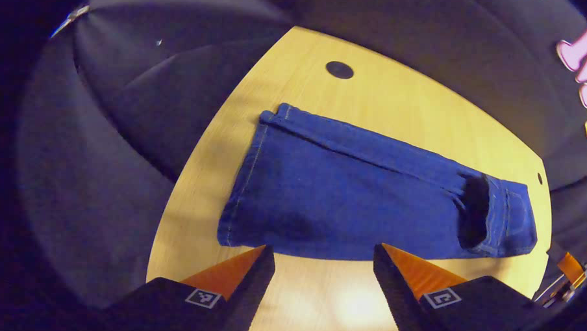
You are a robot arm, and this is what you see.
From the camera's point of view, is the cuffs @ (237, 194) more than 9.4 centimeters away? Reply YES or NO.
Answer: YES
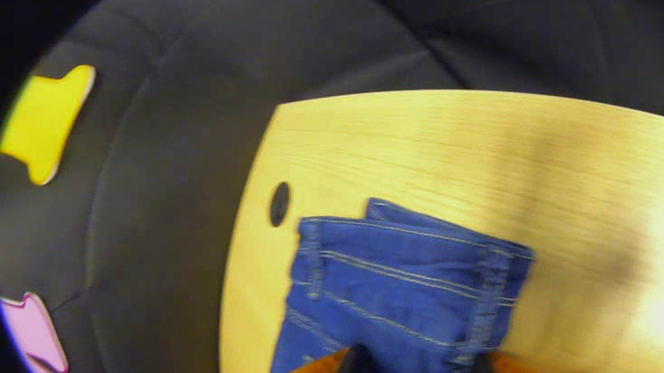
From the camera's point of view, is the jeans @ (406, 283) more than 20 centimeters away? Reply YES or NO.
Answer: NO
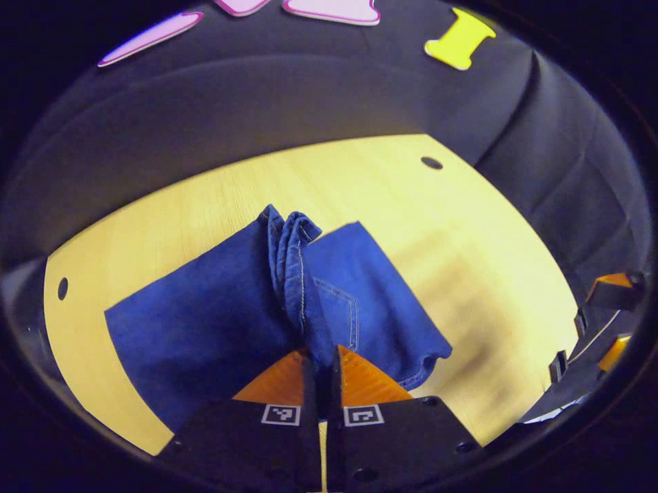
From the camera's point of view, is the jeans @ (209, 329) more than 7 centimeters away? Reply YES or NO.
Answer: YES
